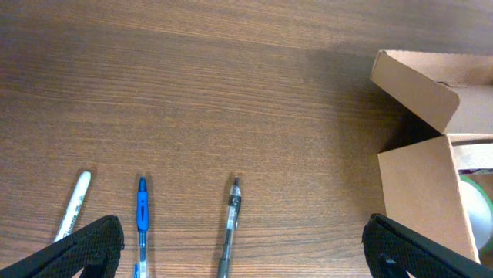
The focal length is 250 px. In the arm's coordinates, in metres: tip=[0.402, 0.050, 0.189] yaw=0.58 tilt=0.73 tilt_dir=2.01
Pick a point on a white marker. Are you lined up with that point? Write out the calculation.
White marker: pixel (67, 225)
Going straight down, the gripper lands at: (224, 213)
Offset right in the picture ≈ -0.158 m
Offset up in the picture ≈ -0.013 m
Picture right, in the arm's axes = (cos(yaw), sin(yaw)) = (cos(0.58), sin(0.58)) = (0.836, 0.548)
Picture up, in the arm's axes = (-sin(yaw), cos(yaw)) = (-0.548, 0.836)
Move = offset right · picture right + offset up · picture up = -0.158 · (0.836, 0.548) + (-0.013) · (-0.548, 0.836) = (-0.125, -0.097) m
New position = tip + move = (0.402, 0.050) + (-0.125, -0.097) = (0.277, -0.047) m
Distance to move = √((-0.125)² + (-0.097)²) = 0.158 m
Lined up (within 0.02 m)? 0.158 ≥ 0.02, so no
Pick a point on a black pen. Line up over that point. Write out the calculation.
Black pen: pixel (235, 193)
Going straight down, the gripper lands at: (224, 213)
Offset right in the picture ≈ 0.011 m
Offset up in the picture ≈ 0.023 m
Picture right, in the arm's axes = (cos(yaw), sin(yaw)) = (cos(0.58), sin(0.58)) = (0.836, 0.548)
Picture up, in the arm's axes = (-sin(yaw), cos(yaw)) = (-0.548, 0.836)
Move = offset right · picture right + offset up · picture up = 0.011 · (0.836, 0.548) + 0.023 · (-0.548, 0.836) = (-0.003, 0.025) m
New position = tip + move = (0.402, 0.050) + (-0.003, 0.025) = (0.399, 0.075) m
Distance to move = √((-0.003)² + 0.025²) = 0.025 m
Lined up to begin with (within 0.02 m)? 0.025 ≥ 0.02, so no
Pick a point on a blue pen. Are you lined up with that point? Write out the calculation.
Blue pen: pixel (142, 196)
Going straight down, the gripper lands at: (224, 213)
Offset right in the picture ≈ -0.088 m
Offset up in the picture ≈ 0.017 m
Picture right, in the arm's axes = (cos(yaw), sin(yaw)) = (cos(0.58), sin(0.58)) = (0.836, 0.548)
Picture up, in the arm's axes = (-sin(yaw), cos(yaw)) = (-0.548, 0.836)
Move = offset right · picture right + offset up · picture up = -0.088 · (0.836, 0.548) + 0.017 · (-0.548, 0.836) = (-0.083, -0.034) m
New position = tip + move = (0.402, 0.050) + (-0.083, -0.034) = (0.319, 0.016) m
Distance to move = √((-0.083)² + (-0.034)²) = 0.090 m
Lined up (within 0.02 m)? 0.090 ≥ 0.02, so no
